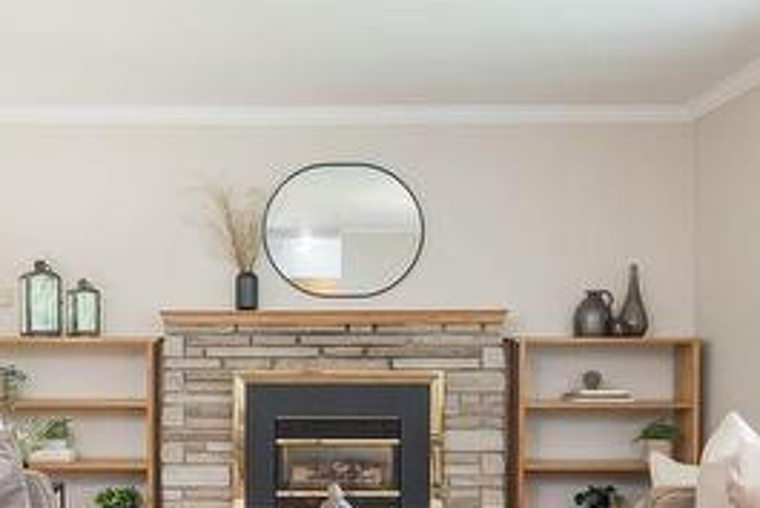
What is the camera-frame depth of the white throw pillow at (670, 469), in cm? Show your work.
Edges: (648, 469), (699, 469)
True size across the line of sight ≈ 21.0 cm
Size in pixels = 699 - 648 = 51 px
Focal length ≈ 990 px
Distance = focal length · true size / size in pixels = 990 · 21.0 / 51 = 407.6 cm
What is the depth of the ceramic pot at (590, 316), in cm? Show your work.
Edges: (593, 288), (593, 337)
True size across the line of sight ≈ 27.8 cm
Size in pixels = 337 - 288 = 49 px
Distance = focal length · true size / size in pixels = 990 · 27.8 / 49 = 561.7 cm
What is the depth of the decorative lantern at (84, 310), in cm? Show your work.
Edges: (84, 278), (84, 336)
True size across the line of sight ≈ 33.1 cm
Size in pixels = 336 - 278 = 58 px
Distance = focal length · true size / size in pixels = 990 · 33.1 / 58 = 565.0 cm
